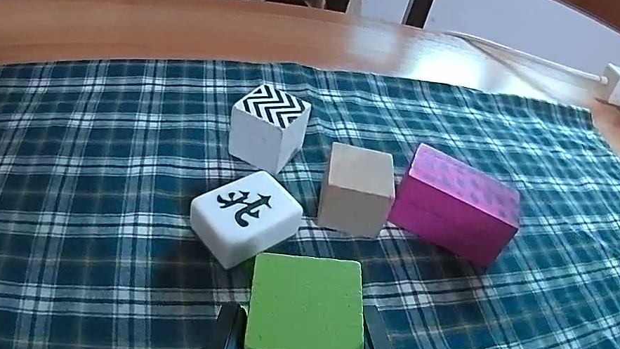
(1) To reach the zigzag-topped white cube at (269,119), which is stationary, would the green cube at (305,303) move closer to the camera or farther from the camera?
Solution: farther
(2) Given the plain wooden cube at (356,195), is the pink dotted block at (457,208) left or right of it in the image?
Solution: right
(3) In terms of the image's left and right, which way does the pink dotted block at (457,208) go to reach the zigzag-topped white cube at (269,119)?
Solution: left
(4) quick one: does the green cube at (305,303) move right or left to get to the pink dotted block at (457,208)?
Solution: right
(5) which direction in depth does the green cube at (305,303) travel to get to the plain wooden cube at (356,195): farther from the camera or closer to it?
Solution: farther
